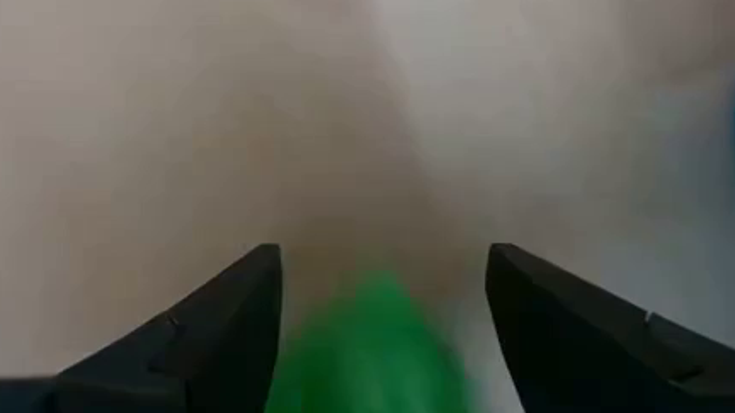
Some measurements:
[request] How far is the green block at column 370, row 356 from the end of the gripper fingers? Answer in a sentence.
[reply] The distance from the fingertips to the green block at column 370, row 356 is 0.021 m.
